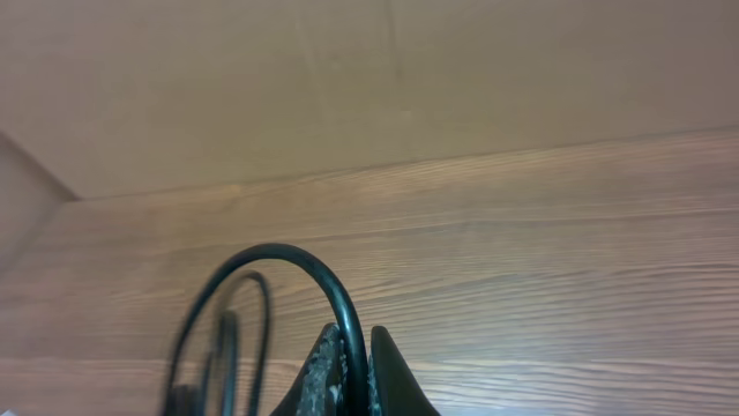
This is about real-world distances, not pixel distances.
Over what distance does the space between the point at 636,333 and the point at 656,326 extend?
0.081 ft

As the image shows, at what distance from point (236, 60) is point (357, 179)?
296 mm

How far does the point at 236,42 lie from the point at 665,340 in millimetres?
702

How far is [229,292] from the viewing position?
0.629 m

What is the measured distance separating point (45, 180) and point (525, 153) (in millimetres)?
1053

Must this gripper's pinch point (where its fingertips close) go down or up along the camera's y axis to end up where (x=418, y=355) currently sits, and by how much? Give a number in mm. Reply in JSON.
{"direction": "down", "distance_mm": 160}

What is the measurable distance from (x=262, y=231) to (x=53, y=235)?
1.797 feet

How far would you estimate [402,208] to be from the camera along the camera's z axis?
65.9 centimetres

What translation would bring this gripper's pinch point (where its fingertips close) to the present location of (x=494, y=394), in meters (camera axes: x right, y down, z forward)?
(0.152, 0.188, 0.345)

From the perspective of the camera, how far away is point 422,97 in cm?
62.7

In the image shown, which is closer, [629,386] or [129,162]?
[629,386]

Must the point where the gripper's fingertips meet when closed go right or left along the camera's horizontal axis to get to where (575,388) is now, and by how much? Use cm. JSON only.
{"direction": "right", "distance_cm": 23.9}

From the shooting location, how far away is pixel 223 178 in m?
0.811

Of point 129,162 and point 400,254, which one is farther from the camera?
point 129,162

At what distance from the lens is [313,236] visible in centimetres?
66.5

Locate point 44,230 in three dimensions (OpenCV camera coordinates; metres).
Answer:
(-0.757, 0.057, 0.872)

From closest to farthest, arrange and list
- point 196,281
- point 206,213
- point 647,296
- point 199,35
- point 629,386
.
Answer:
point 629,386 < point 647,296 < point 199,35 < point 196,281 < point 206,213

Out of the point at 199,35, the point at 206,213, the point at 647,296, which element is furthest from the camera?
the point at 206,213

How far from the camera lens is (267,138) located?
717 millimetres

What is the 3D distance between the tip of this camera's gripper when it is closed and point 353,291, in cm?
48.9

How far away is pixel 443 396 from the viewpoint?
450 mm

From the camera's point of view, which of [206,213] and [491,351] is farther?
[206,213]

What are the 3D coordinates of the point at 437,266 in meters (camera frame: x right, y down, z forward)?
(0.107, 0.091, 0.569)

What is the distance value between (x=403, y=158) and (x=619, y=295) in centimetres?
41.2

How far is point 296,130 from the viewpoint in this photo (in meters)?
0.698

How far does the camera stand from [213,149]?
74.9cm

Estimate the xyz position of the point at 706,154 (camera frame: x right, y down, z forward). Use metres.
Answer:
(0.534, -0.081, 0.583)
